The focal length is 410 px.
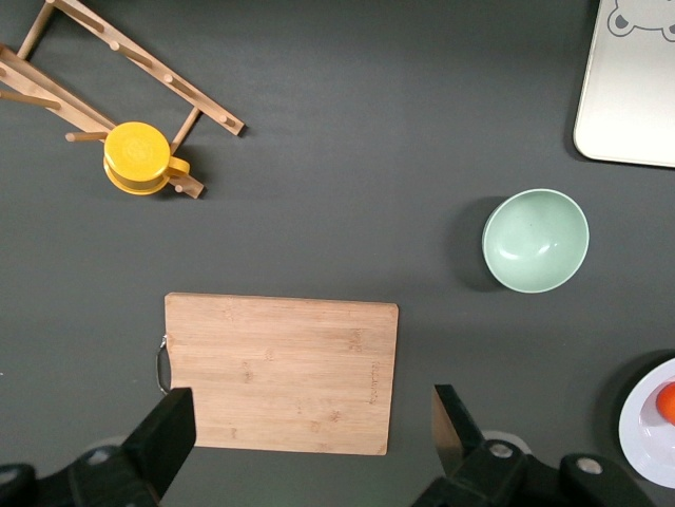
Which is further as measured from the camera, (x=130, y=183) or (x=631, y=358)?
(x=631, y=358)

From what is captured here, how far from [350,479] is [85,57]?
2.340ft

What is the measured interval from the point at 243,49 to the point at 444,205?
0.34 meters

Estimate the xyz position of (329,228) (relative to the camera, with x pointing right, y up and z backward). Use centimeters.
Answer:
(-1.5, 4.1, -57.0)

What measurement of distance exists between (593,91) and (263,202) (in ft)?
1.52

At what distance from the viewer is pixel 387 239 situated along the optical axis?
0.57 metres

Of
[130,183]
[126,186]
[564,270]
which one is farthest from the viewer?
[564,270]

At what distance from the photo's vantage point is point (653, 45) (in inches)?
20.60

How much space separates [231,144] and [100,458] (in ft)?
1.63

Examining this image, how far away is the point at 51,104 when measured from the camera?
460mm

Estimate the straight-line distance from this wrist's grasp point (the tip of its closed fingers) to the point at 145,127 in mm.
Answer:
409

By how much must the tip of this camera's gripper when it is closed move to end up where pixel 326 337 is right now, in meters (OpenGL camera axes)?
(-0.010, -0.052, -0.422)

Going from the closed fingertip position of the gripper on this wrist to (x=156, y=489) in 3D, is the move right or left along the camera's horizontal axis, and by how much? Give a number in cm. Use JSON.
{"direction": "left", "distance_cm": 4.5}

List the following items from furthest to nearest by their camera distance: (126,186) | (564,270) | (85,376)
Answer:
(85,376) > (564,270) > (126,186)

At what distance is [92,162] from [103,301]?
19.8cm

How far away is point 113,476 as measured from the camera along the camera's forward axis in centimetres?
9.7

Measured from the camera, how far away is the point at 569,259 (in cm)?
53.5

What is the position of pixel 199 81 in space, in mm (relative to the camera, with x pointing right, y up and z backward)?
(-185, 231, -534)

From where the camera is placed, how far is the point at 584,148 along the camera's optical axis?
546 mm

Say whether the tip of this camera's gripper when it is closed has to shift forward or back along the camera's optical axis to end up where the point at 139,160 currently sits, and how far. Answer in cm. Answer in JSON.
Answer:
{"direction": "forward", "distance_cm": 28.5}

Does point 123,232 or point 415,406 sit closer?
point 123,232

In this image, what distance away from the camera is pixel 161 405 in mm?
135

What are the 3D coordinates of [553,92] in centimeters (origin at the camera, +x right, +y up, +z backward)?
(28.1, 21.8, -53.6)

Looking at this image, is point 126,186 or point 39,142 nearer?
point 126,186

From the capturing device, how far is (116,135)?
438mm

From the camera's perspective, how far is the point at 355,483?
646 millimetres

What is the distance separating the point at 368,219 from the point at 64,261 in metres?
0.44
